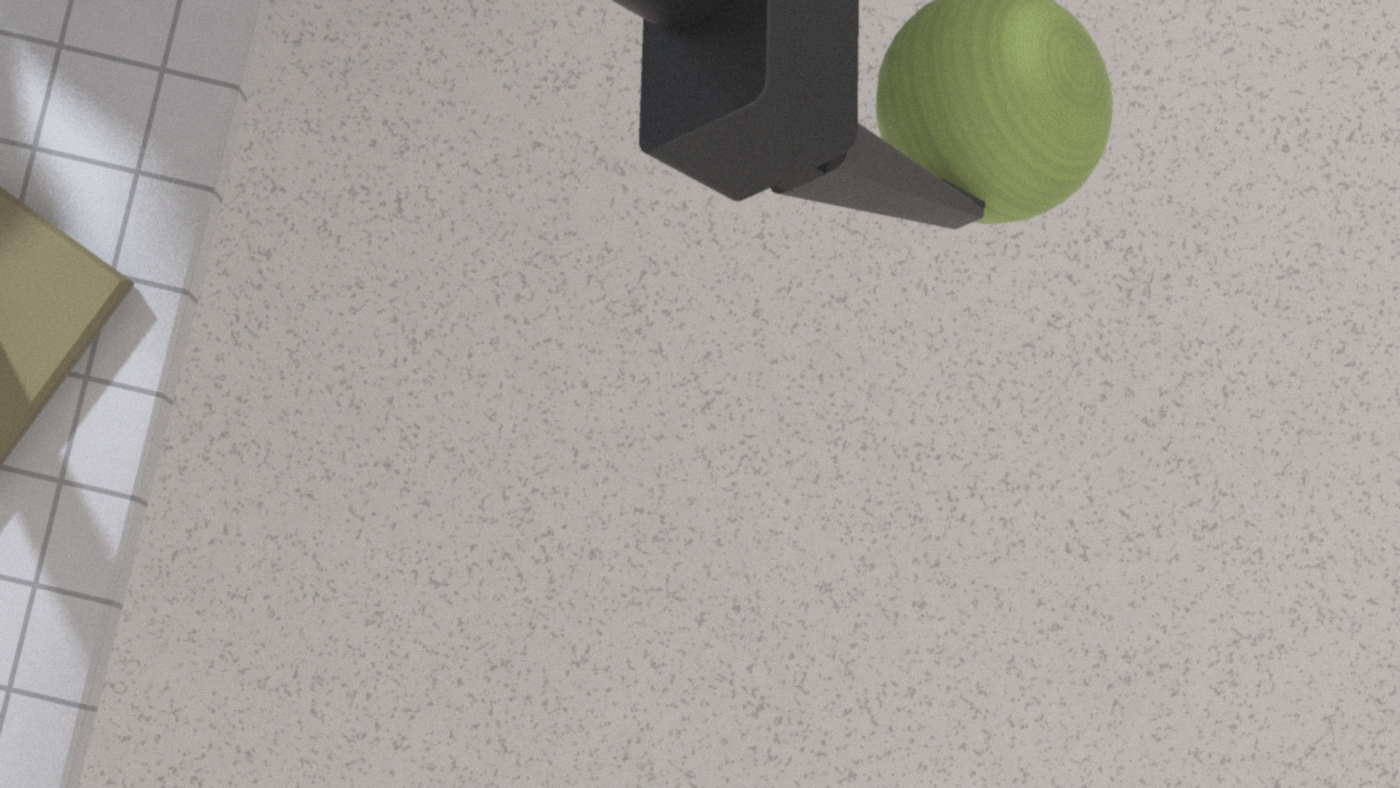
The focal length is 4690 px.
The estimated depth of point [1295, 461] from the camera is 7 ft.
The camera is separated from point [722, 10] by 4 ft.
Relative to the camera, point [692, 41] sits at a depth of 4 ft.
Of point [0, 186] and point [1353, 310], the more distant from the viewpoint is point [1353, 310].
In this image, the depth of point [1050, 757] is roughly 7 ft.
